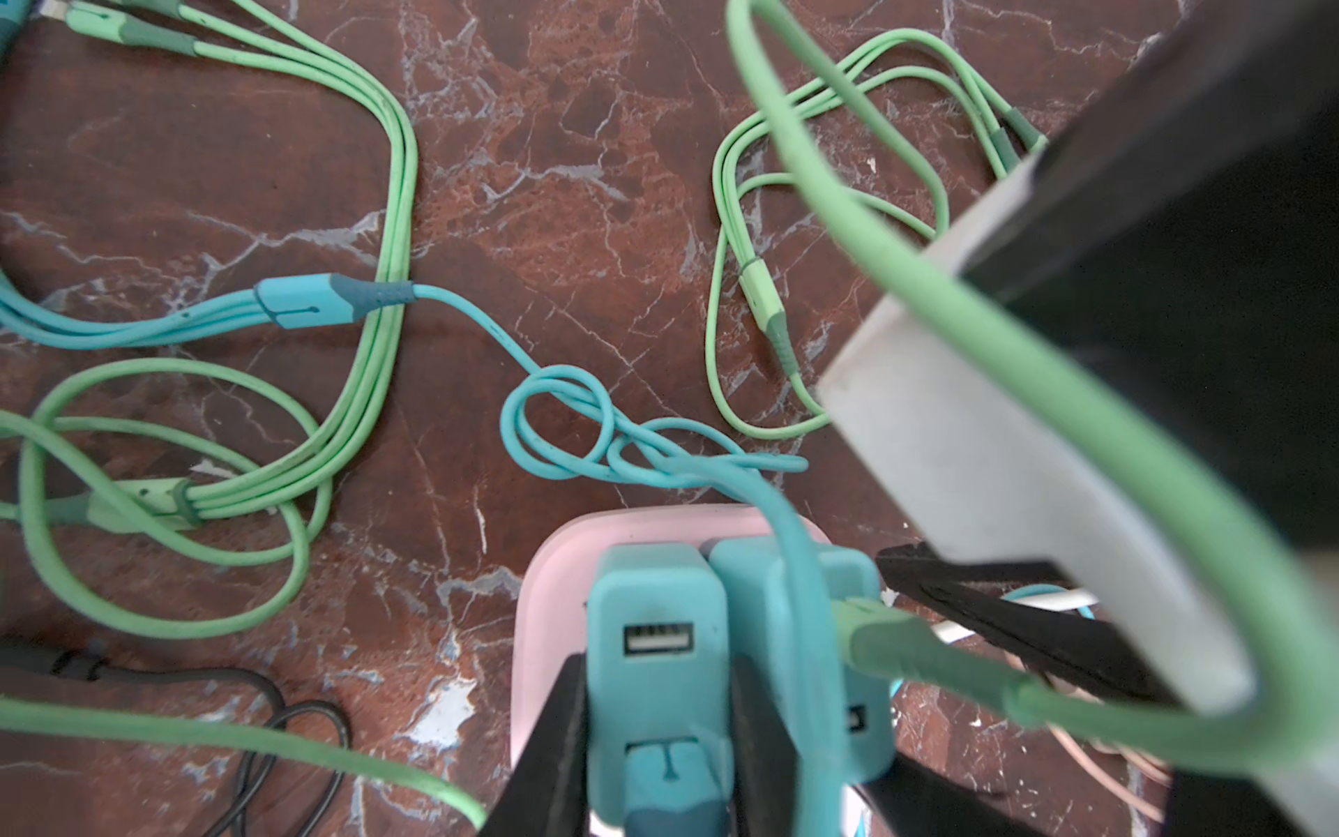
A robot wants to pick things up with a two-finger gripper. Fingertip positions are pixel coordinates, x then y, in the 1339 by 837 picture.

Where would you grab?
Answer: [[474, 451], [636, 400]]

